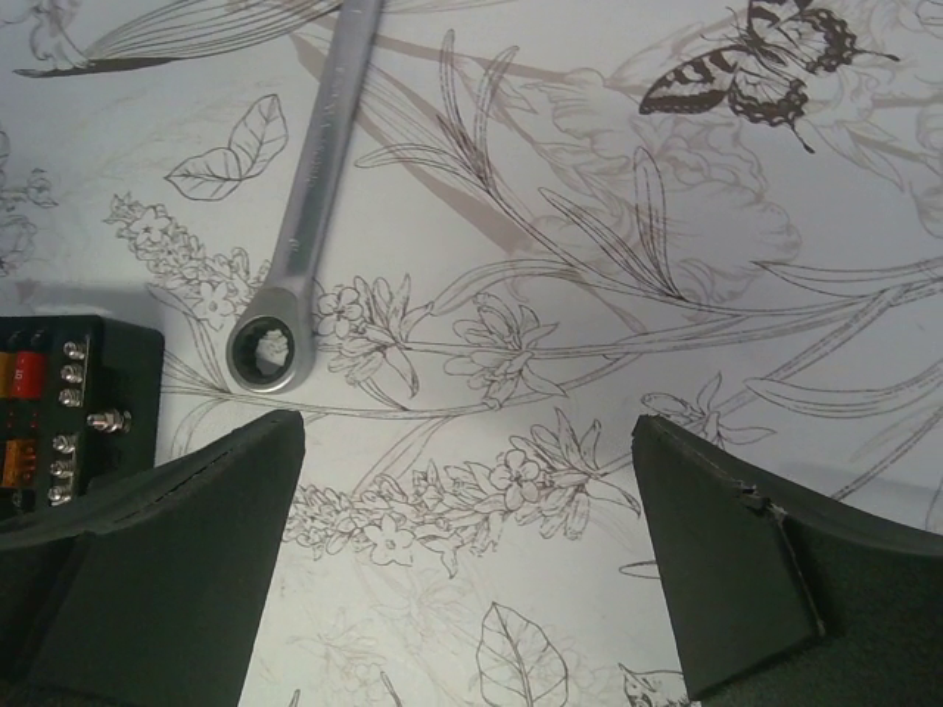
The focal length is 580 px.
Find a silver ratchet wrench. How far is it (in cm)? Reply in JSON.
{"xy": [280, 308], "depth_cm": 23.9}
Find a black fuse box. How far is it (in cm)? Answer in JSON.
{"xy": [80, 376], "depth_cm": 23.7}
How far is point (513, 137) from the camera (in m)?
0.240
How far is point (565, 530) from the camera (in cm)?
21.6
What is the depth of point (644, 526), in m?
0.210
